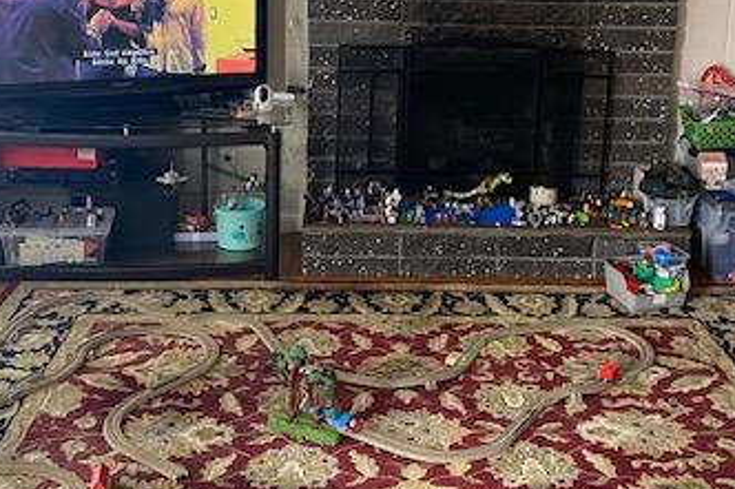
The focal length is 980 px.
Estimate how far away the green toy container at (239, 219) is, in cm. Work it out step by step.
Opposite edges: (239, 192), (239, 253)
Real span ≈ 24.9 cm
Span in the image = 253 - 192 = 61 px
Depth = focal length × real span / span in the image = 980 × 24.9 / 61 = 400.0 cm
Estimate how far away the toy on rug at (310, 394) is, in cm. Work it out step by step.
Opposite edges: (301, 343), (301, 442)
Real span ≈ 28.2 cm
Span in the image = 442 - 343 = 99 px
Depth = focal length × real span / span in the image = 980 × 28.2 / 99 = 279.2 cm
